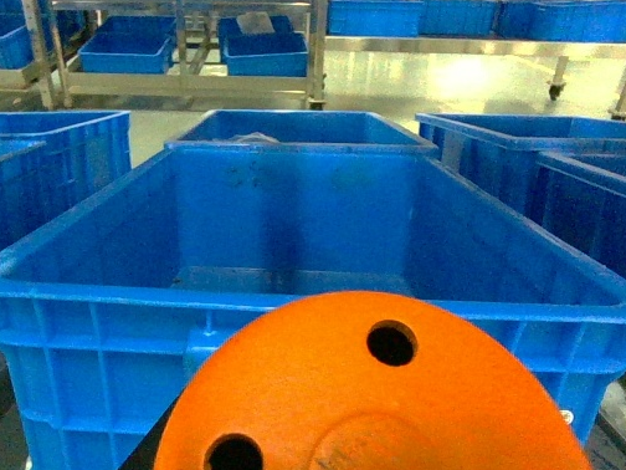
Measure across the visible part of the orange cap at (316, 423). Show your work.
Physical size ≈ 5.9 cm
Endpoints: (167, 423), (568, 423)
Apparent size = 568 - 167 = 401 px
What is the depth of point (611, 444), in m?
0.350
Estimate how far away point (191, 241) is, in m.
0.634
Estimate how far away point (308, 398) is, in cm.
7.0
